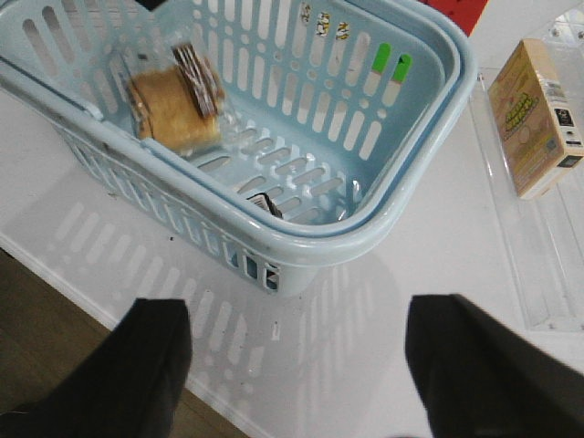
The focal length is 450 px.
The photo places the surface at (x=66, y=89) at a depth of 26.3 cm.
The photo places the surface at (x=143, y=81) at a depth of 42.4 cm.
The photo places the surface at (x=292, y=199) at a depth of 45.0 cm.
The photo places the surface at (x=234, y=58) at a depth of 46.3 cm.
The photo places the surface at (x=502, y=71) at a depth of 52.3 cm.
